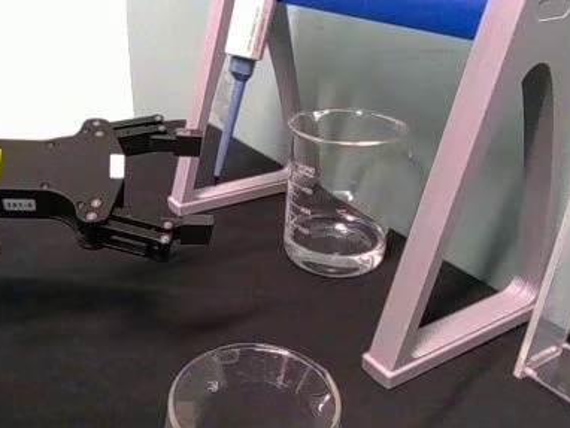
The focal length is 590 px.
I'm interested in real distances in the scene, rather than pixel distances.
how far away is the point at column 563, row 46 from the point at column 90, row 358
33.5 cm
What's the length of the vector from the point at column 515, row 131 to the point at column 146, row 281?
29.8 cm
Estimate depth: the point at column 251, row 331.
41.2 cm
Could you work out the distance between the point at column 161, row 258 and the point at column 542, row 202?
25.1 cm
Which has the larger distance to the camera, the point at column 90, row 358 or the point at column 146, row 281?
The point at column 146, row 281
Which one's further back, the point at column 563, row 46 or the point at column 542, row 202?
The point at column 542, row 202
